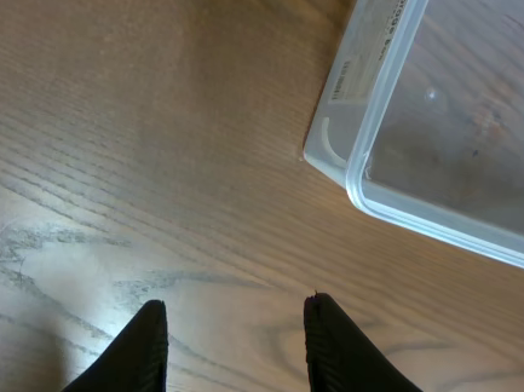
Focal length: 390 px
From the end effector fingertips to the container at pixel 471,138 it is 29.8 centimetres.
